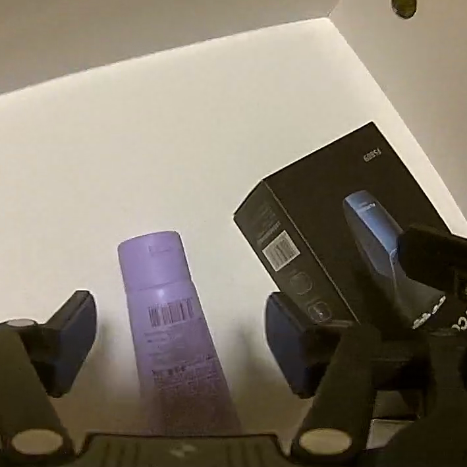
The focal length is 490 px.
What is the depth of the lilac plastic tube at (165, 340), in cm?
20.0
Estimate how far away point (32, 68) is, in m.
0.246
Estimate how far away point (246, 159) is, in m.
0.268
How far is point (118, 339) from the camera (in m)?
0.211
